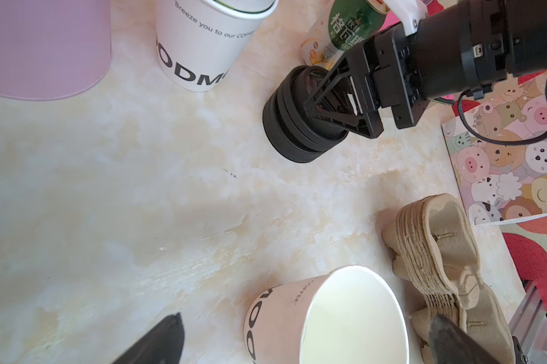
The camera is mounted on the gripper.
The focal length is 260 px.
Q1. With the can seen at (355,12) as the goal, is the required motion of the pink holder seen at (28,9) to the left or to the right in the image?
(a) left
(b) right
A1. (b)

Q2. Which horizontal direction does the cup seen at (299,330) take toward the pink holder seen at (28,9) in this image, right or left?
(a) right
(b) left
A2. (b)

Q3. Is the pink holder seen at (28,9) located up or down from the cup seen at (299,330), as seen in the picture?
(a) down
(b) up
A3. (b)

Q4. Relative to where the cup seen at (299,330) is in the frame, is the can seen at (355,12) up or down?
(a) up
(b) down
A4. (a)

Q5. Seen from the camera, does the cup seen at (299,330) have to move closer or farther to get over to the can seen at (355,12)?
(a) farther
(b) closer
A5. (a)

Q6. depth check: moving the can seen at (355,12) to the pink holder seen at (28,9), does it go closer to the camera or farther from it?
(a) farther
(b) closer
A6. (b)

